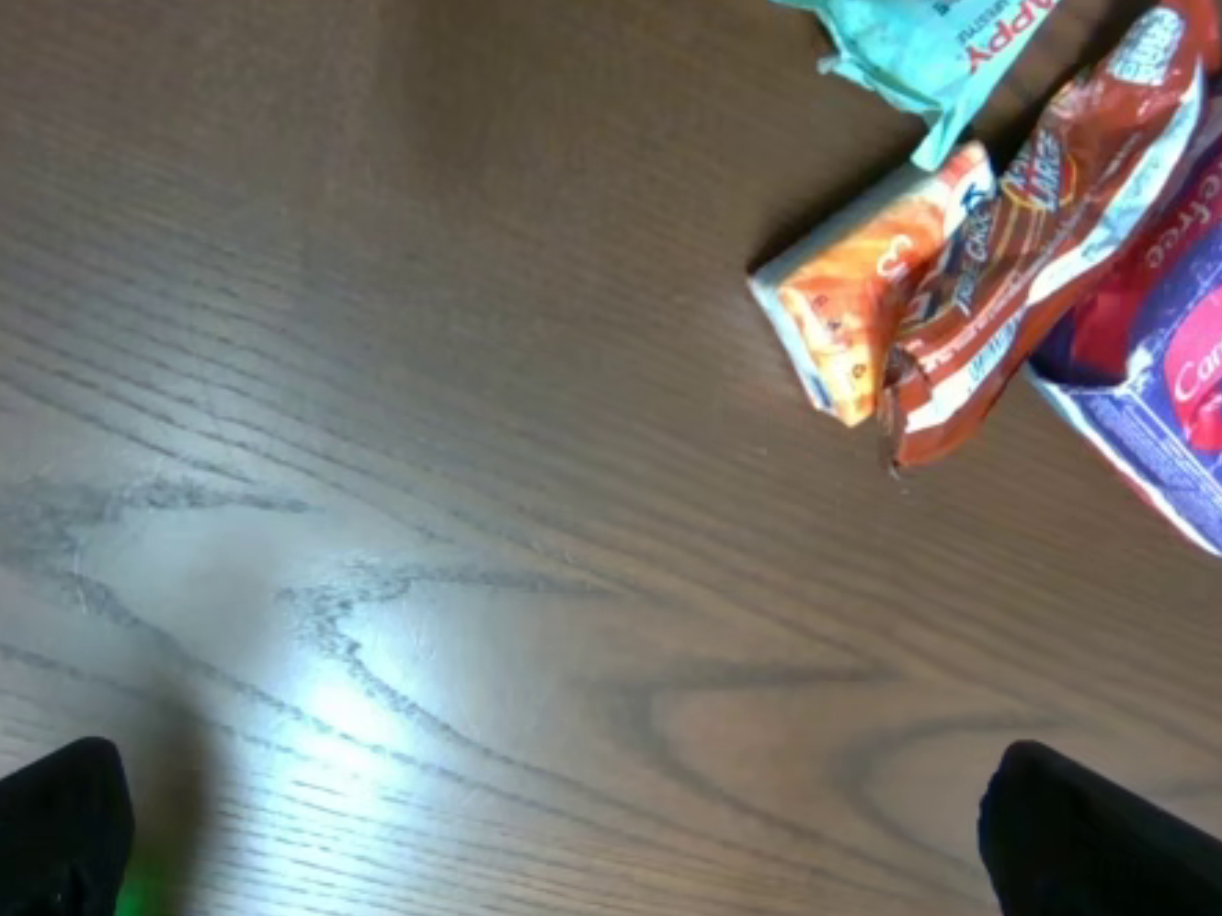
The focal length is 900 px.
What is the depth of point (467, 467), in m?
0.286
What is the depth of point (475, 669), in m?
0.308
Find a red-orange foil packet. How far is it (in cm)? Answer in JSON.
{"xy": [1038, 238], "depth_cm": 24.6}
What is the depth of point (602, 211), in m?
0.268
